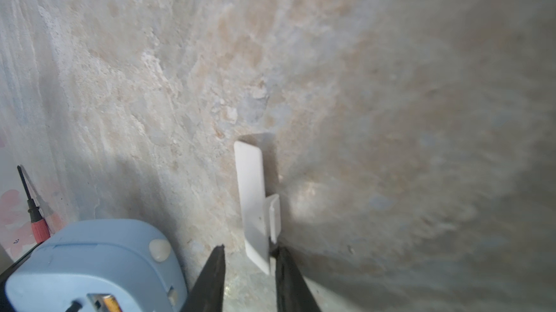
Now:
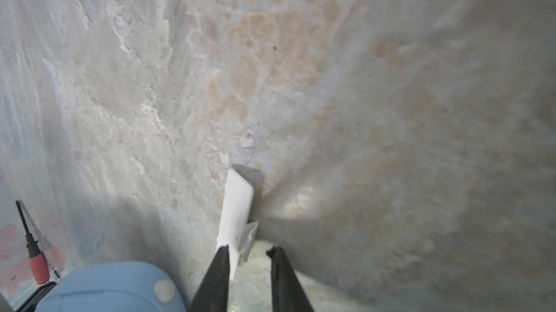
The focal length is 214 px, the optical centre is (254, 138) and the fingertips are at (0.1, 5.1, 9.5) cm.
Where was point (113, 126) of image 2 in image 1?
[112, 81]
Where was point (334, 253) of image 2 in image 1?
[351, 220]
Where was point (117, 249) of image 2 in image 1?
[115, 214]
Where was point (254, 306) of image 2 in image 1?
[255, 275]
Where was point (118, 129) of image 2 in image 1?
[117, 84]
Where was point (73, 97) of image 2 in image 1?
[70, 50]
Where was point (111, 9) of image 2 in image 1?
out of view
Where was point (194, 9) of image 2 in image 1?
out of view
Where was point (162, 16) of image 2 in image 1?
out of view
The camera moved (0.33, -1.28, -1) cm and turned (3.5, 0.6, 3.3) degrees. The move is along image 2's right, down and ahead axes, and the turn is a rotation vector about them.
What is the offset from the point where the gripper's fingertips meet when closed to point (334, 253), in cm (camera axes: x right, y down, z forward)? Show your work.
In image 1: (351, 220)
Lens distortion: small, but non-square pixels can throw off triangulation
Estimated depth ~ 8.4 cm
Right of the camera ~ 3.2 cm
Down from the camera ~ 4.3 cm
Offset = (right, down, depth) - fingertips = (3.2, 4.3, 8.4) - (0.1, 5.1, 9.5) = (3.1, -0.8, -1.1) cm
Between the fingers? maybe
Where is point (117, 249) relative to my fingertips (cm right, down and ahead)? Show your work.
In image 1: (115, 214)
Lens distortion: small, but non-square pixels can throw off triangulation
Estimated depth ~ 20.4 cm
Right of the camera ~ -13.0 cm
Down from the camera ~ 9.9 cm
Offset = (right, down, depth) - fingertips = (-13.0, 9.9, 20.4) - (0.1, 5.1, 9.5) = (-13.1, 4.8, 10.9) cm
Between the fingers? no
